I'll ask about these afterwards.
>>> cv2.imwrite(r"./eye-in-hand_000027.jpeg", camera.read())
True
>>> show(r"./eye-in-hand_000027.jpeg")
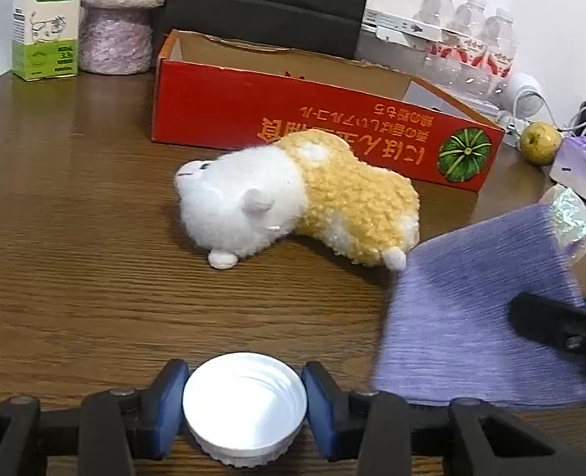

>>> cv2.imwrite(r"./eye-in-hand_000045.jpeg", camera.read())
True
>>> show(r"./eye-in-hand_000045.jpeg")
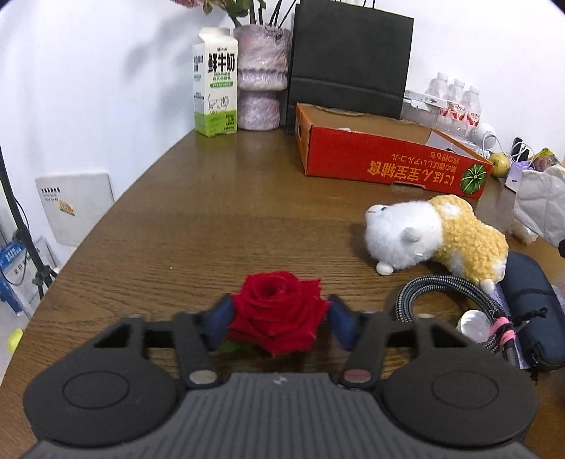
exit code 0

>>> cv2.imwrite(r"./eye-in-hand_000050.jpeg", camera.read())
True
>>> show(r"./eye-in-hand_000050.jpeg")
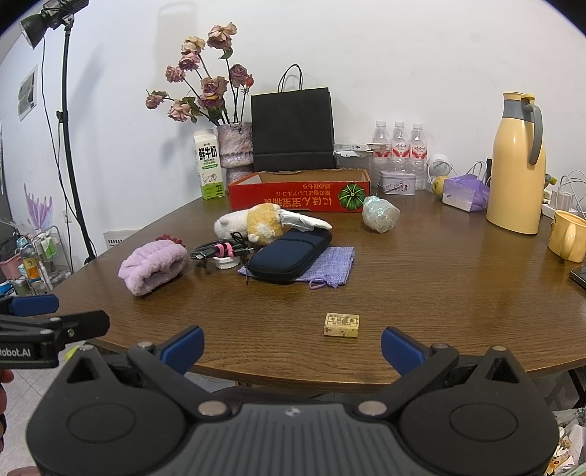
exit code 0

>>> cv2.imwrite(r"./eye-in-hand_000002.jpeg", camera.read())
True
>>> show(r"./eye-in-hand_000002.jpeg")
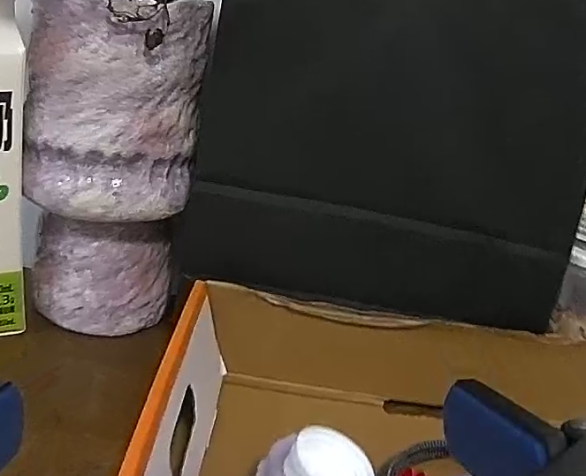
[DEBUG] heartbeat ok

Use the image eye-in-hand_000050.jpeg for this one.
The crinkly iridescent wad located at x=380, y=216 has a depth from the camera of 0.440 meters.
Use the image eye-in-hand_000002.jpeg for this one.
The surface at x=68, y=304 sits 0.441 meters from the camera.
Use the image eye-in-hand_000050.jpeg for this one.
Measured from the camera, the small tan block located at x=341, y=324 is 0.235 meters away.
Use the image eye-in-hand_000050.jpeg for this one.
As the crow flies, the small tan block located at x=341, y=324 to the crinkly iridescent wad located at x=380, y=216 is 0.266 meters.
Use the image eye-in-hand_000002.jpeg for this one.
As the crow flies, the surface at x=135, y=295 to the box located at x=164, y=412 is 0.178 meters.
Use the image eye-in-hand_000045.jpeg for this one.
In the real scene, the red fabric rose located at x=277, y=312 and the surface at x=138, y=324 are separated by 0.067 meters, point to point.
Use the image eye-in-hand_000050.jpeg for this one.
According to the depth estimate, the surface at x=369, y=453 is 0.041 meters from the camera.
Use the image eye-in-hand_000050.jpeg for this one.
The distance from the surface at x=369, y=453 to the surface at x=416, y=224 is 0.522 meters.
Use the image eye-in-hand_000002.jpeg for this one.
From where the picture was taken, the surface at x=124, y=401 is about 0.387 meters away.
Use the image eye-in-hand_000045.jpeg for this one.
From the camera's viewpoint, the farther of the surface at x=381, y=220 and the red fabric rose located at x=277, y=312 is the surface at x=381, y=220.
